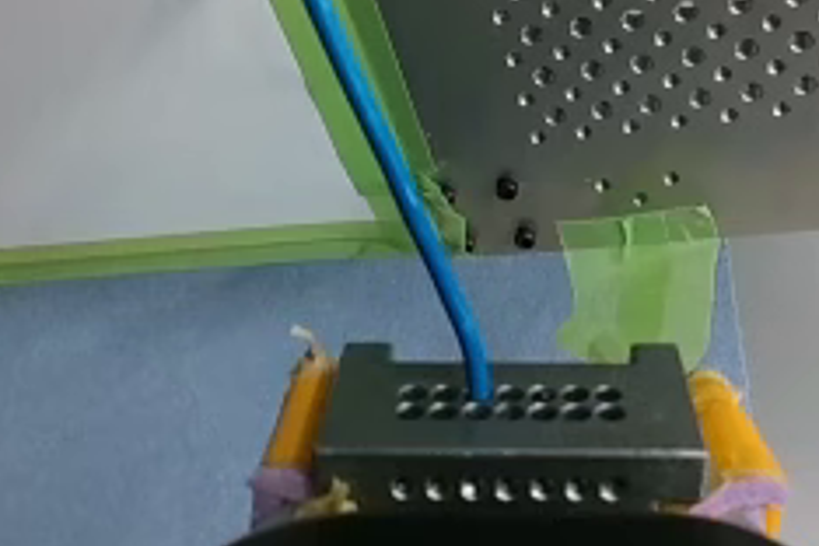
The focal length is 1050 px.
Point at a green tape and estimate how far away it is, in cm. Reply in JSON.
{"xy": [645, 257], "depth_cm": 48.7}
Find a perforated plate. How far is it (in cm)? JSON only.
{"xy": [817, 12], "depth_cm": 38.8}
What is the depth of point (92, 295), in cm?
64.6
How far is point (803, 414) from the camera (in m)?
0.703
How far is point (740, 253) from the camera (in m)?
0.658
